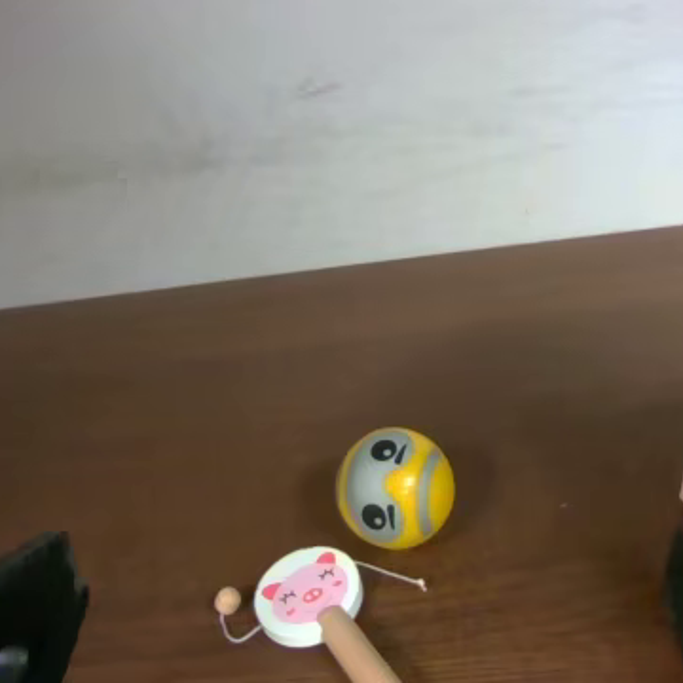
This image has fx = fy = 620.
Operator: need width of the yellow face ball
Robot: 55 millimeters
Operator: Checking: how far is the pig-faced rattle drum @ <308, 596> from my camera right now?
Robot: 280 millimeters
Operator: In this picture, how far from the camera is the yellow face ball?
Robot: 281 millimeters
